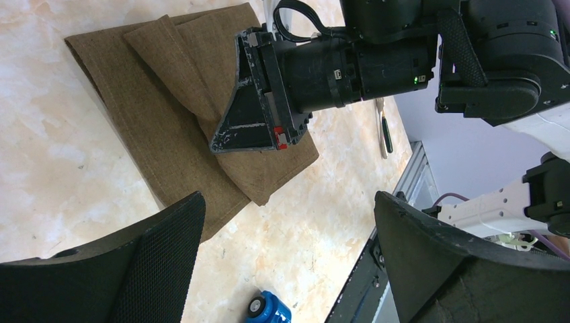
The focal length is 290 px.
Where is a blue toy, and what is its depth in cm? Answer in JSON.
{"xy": [262, 305], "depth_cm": 36.0}
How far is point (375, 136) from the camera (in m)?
0.653
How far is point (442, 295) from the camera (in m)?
0.083
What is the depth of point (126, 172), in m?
0.282
